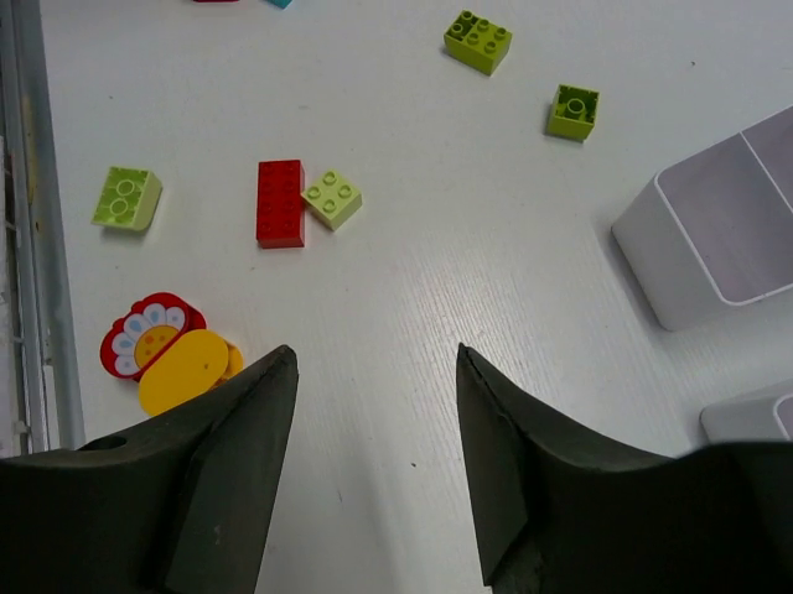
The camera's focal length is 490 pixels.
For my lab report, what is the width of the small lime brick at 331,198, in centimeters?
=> 3.7 centimeters
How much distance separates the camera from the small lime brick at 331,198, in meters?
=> 0.350 meters
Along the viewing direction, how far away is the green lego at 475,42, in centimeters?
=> 38.9 centimeters
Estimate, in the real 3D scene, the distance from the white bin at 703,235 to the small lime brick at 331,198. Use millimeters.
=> 264 millimeters
